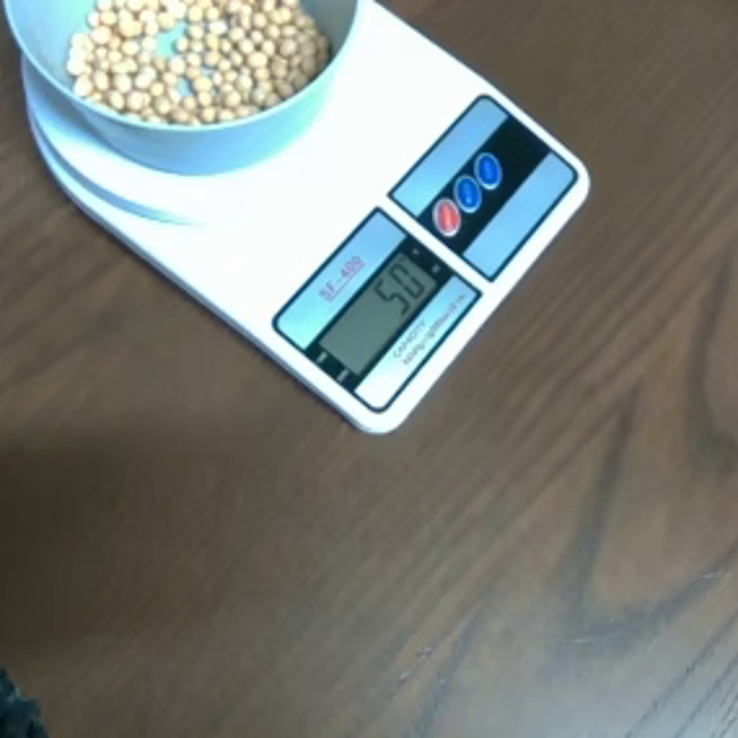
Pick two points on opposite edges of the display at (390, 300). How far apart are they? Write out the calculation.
True span ≈ 5.1 cm
Endpoints: (337, 361), (419, 267)
Span in pixels = √((419 - 337)² + (361 - 267)²) = 125 px
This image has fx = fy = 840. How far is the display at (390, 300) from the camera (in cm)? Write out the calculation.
Distance = focal length · true span / span in pixels = 840 · 5.1 / 125 = 34.3 cm
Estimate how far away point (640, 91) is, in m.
0.40
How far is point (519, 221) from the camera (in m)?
0.35
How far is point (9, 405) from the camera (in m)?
0.32
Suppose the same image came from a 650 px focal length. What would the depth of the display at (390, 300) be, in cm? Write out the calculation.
Distance = focal length · true span / span in pixels = 650 · 5.1 / 125 = 26.5 cm
